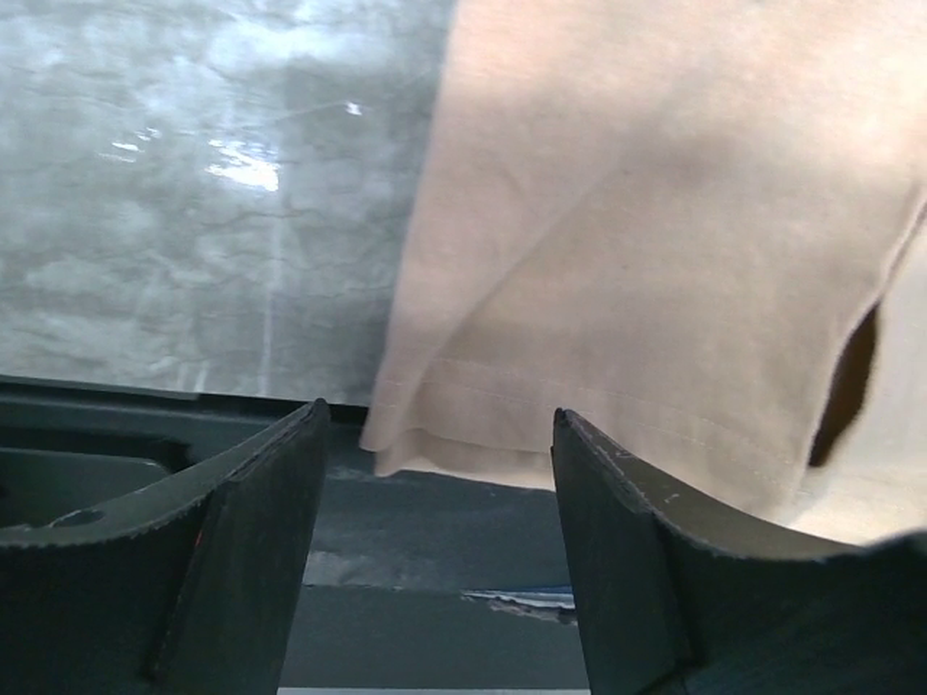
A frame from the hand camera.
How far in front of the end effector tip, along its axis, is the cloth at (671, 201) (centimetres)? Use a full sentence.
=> For the fingertips to be even with the cloth at (671, 201), the arm must advance 4.2 centimetres.
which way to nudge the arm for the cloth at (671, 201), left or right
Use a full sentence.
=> In the photo, the cloth at (671, 201) is found to the right of the gripper.
